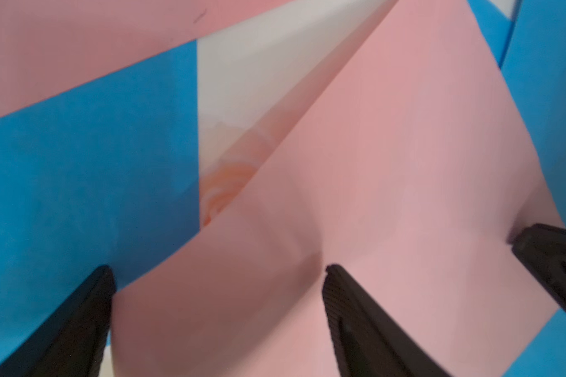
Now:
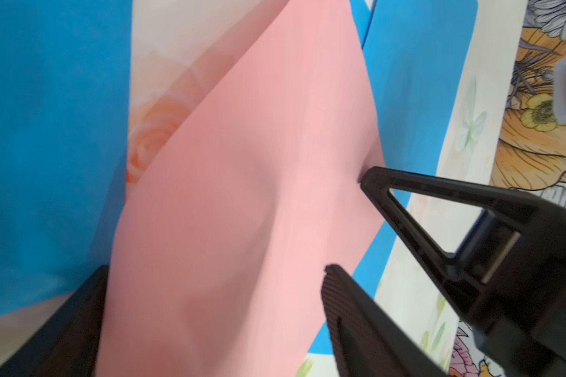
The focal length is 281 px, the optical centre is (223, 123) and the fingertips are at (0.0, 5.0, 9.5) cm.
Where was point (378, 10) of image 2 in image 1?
[522, 20]
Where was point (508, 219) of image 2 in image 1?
out of view
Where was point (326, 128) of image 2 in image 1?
[442, 177]
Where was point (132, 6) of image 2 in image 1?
[197, 85]
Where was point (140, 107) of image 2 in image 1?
[209, 174]
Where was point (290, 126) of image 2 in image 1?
[385, 178]
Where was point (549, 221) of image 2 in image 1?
out of view
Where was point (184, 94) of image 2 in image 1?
[252, 156]
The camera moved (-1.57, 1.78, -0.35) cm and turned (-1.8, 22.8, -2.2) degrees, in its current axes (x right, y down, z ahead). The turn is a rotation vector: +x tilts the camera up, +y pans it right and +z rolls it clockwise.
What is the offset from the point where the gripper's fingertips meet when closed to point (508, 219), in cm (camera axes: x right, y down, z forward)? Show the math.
Same point in image 1: out of view, so can't triangulate
Estimated depth: about 14.2 cm
Right of the camera: about 14.5 cm
Down from the camera: about 4.6 cm
Offset = (right, down, depth) - fingertips = (14.5, 4.6, 14.2) - (0.0, 5.0, 9.5) = (14.5, -0.4, 4.7) cm
Would the fingertips close on that exact spot? no
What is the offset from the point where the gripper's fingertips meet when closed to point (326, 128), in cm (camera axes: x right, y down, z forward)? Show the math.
Same point in image 1: (442, 177)
Lens distortion: small
Corrected for the turn = (442, 177) rotated by (1.8, -22.8, 2.2) degrees = (297, 164)
Shift in y = 164 - 128 = 36 px
Pixels from centre = 164 - 123 = 41 px
Depth = (focal length * move down - pixels from centre * move ahead) / shift = (281 * 1.78 - 41 * (-0.35)) / 36 = (500.18 - (-14.35)) / 36 = 514.53 / 36 = 14.3 cm
Right of the camera = (x - centre x) * depth / focal length = (326 - 223) * 14.3 / 281 = 5.2 cm
Down from the camera = (y - centre y) * depth / focal length = (128 - 123) * 14.3 / 281 = 0.3 cm
Offset = (right, down, depth) - fingertips = (5.2, 0.3, 14.3) - (0.0, 5.0, 9.5) = (5.2, -4.7, 4.8) cm
Would the fingertips close on that exact spot? no
